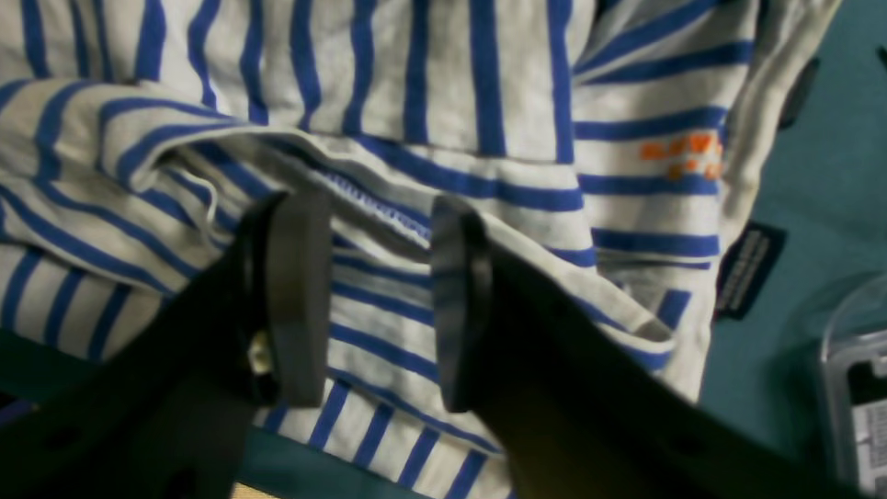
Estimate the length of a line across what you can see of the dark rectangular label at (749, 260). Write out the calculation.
Physical size ≈ 3.4 cm
Edge pixels: (719, 318), (769, 225)
Size in pixels = √((769 - 719)² + (318 - 225)²) = 106 px
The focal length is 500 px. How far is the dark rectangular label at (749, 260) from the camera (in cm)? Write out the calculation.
Distance from the camera = focal length × physical size / size in pixels = 500 × 3.4 / 106 = 16.0 cm
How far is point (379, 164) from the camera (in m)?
0.130
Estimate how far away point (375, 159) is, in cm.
13.0
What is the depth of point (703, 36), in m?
0.138
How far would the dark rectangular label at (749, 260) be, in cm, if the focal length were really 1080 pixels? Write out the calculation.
Distance from the camera = focal length × physical size / size in pixels = 1080 × 3.4 / 106 = 34.6 cm
